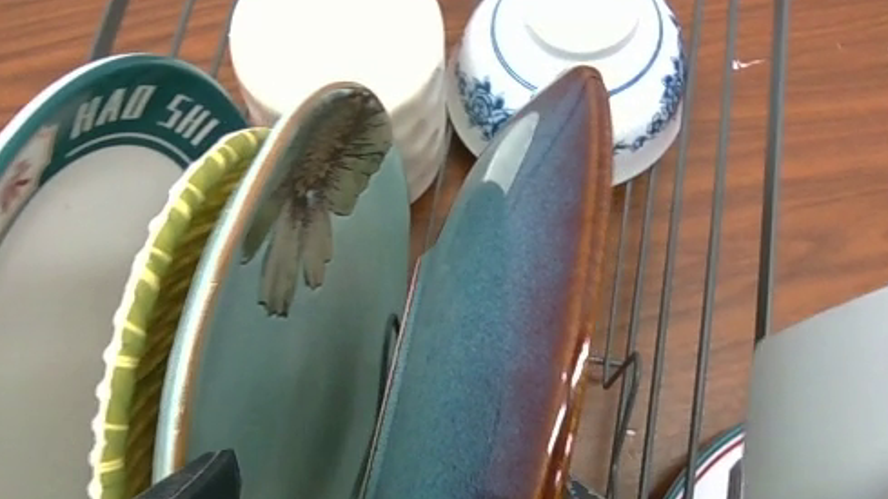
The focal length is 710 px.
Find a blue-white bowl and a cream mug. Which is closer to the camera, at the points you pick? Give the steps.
Blue-white bowl: pixel (571, 33), depth: about 29.5 cm
Cream mug: pixel (344, 24), depth: about 26.6 cm
Comparison: 26.6 < 29.5
Closer: cream mug
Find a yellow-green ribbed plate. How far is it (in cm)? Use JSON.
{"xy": [135, 369], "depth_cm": 15.1}
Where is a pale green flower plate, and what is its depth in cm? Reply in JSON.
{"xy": [289, 405], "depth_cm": 22.2}
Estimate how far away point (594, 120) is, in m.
0.136
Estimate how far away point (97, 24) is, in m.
0.402
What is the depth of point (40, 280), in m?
0.188
